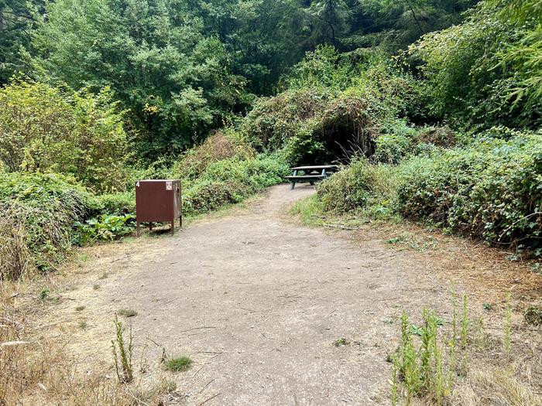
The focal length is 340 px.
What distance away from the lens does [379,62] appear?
54.0 feet

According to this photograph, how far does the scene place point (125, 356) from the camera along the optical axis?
2.19 metres

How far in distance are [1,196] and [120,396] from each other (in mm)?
5164

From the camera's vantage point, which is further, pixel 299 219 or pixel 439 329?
pixel 299 219

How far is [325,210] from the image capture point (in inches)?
314

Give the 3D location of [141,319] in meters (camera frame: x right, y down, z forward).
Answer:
(-1.21, 1.09, 3.20)

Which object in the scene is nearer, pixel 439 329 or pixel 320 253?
pixel 439 329

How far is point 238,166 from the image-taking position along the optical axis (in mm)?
12070

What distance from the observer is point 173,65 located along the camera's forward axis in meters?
17.4

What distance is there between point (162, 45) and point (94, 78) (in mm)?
4011

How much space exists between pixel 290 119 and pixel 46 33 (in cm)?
1486

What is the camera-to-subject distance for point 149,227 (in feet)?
24.5

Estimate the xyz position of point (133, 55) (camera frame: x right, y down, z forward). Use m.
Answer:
(-6.65, -7.15, 16.55)

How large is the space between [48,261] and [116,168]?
7.03 meters

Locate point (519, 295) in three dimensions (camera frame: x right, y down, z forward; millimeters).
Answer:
(2293, 856, 3150)

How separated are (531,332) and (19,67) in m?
26.2

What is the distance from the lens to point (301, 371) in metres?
2.25

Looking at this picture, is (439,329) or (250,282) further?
(250,282)

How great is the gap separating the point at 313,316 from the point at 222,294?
1142 mm

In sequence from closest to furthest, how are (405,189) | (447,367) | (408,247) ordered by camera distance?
(447,367)
(408,247)
(405,189)

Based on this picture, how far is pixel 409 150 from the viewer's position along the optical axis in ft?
34.8

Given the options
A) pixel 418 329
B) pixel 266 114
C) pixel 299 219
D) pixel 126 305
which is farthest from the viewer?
pixel 266 114

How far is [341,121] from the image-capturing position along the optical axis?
1365cm
